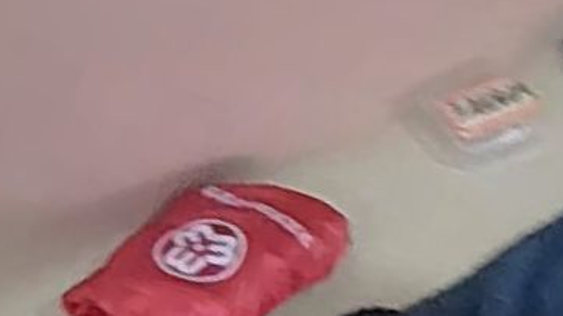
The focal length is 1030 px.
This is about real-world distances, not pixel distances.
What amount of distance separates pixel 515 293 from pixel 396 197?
4.08 inches

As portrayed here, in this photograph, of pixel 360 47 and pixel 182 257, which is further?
pixel 360 47

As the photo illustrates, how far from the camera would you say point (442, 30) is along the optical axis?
57.6cm

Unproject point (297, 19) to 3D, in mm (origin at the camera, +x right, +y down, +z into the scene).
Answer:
(8, -73, 546)

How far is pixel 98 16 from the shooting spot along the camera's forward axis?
48.6cm

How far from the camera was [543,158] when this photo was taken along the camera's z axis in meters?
0.568

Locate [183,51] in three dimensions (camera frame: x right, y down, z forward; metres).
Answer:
(-0.049, -0.053, 0.518)

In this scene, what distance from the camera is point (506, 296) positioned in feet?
1.552

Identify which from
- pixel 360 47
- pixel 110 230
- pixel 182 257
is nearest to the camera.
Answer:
pixel 182 257

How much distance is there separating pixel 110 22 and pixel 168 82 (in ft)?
0.144

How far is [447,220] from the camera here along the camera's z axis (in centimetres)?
55.3

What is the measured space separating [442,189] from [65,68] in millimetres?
214

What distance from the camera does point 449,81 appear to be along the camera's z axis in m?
0.575

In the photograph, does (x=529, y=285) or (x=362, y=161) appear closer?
(x=529, y=285)

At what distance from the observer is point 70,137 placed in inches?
19.12

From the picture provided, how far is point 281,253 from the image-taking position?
0.470 meters

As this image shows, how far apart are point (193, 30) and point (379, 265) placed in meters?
0.153

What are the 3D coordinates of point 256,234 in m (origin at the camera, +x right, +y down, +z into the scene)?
(-0.011, 0.035, 0.474)

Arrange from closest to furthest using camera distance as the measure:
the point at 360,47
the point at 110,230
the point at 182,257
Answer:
the point at 182,257, the point at 110,230, the point at 360,47

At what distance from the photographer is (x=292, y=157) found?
0.553m

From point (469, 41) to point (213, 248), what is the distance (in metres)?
0.205

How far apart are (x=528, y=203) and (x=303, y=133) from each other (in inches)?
4.94

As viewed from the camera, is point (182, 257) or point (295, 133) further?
point (295, 133)
